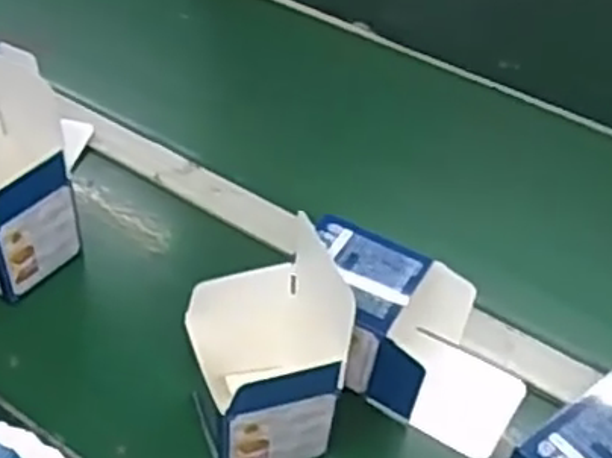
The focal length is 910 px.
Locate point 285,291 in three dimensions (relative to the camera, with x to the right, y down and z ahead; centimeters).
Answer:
(-1.5, 4.3, 62.3)

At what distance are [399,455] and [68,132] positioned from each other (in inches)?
16.46

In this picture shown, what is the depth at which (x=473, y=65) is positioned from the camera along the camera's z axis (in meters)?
0.927

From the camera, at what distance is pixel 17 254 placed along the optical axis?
2.268ft

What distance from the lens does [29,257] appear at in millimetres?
707

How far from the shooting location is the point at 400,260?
677 millimetres

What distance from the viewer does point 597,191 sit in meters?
0.819

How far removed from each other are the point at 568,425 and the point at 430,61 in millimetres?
446

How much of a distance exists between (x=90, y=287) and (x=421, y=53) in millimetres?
414

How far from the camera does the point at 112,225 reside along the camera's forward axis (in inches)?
31.09

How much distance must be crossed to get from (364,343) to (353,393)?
0.170ft

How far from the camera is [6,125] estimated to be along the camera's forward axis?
0.710m

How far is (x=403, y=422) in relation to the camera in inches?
26.55

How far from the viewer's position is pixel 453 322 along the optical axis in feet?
2.268

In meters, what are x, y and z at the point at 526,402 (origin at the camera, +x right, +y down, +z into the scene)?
(0.159, 0.127, 0.690)

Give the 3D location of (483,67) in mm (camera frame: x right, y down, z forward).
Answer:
(172, -159, 925)
